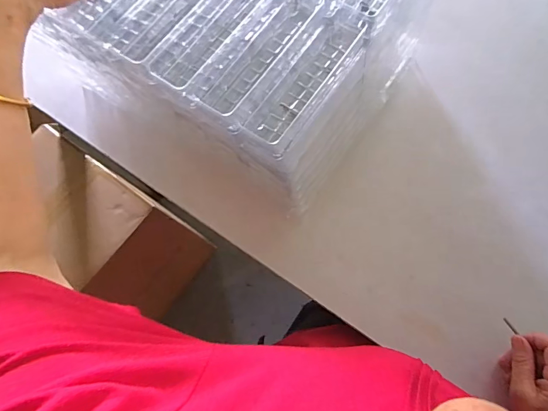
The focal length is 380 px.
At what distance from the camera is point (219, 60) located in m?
0.406

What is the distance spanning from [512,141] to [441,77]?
0.155 m

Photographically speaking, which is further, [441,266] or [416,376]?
[441,266]

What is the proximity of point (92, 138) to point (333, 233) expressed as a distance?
1.330 ft

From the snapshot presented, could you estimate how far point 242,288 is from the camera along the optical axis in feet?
4.277

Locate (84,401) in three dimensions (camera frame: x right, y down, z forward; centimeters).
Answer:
(-10.1, 10.7, 22.3)

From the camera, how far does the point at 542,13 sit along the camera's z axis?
23.60 inches

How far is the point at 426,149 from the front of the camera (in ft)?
1.779

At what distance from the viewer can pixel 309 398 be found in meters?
0.276

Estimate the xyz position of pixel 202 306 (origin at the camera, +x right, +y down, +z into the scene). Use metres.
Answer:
(-0.211, 0.313, 1.215)

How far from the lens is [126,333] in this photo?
296mm

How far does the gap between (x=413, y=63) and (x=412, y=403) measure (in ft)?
1.686

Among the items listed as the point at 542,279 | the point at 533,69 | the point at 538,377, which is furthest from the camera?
the point at 533,69

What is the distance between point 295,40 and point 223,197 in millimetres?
258

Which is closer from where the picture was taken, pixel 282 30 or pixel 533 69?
pixel 282 30

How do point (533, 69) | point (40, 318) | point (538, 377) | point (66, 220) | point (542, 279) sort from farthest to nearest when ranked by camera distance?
point (66, 220)
point (533, 69)
point (542, 279)
point (538, 377)
point (40, 318)

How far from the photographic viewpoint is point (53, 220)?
87.9 centimetres

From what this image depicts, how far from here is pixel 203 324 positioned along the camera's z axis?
120.8cm

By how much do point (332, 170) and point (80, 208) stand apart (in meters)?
0.623

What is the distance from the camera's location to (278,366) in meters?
0.305

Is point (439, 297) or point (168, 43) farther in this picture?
point (439, 297)

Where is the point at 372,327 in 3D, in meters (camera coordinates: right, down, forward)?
(0.134, 0.164, 0.496)

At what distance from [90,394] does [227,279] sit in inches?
43.24
